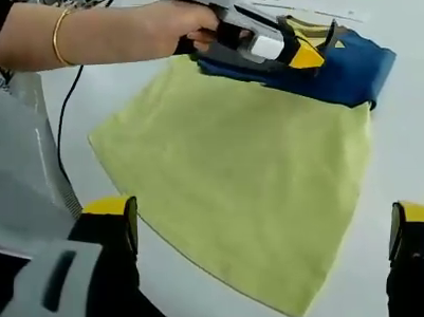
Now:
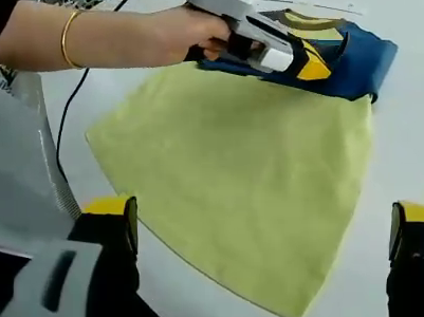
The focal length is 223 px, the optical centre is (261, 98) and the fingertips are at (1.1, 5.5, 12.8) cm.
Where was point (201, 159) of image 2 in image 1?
[203, 161]
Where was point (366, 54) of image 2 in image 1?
[366, 62]
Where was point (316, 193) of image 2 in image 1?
[317, 196]
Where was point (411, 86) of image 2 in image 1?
[409, 93]
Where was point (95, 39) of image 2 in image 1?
[92, 37]
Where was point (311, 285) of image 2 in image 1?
[313, 283]
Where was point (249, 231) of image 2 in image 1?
[251, 232]
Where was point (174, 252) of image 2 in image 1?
[178, 251]
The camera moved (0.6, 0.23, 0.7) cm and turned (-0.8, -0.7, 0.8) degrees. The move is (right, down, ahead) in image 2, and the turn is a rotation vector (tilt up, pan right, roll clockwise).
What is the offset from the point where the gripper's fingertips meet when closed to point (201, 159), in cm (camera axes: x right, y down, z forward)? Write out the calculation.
Same point in image 1: (203, 161)
Lens distortion: small
With the camera's turn undone = (203, 161) rotated by (0.8, 0.7, -0.8) degrees = (207, 158)
Shift in x = 207 - 201 = 6 px, too small to triangulate
Depth ≈ 22.1 cm
Right of the camera ≈ -6.3 cm
Down from the camera ≈ 6.3 cm
Offset = (right, down, depth) - fingertips = (-6.3, 6.3, 22.1) - (1.1, 5.5, 12.8) = (-7.4, 0.8, 9.3) cm
If I closed now, would that point be between the fingertips? no
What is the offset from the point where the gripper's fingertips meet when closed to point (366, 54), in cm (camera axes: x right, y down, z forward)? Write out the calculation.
Same point in image 1: (366, 62)
Lens distortion: too large to triangulate
Depth ≈ 29.2 cm
Right of the camera ≈ 15.1 cm
Down from the camera ≈ -6.4 cm
Offset = (right, down, depth) - fingertips = (15.1, -6.4, 29.2) - (1.1, 5.5, 12.8) = (14.0, -11.9, 16.4) cm
If I closed now, would that point be between the fingertips? no
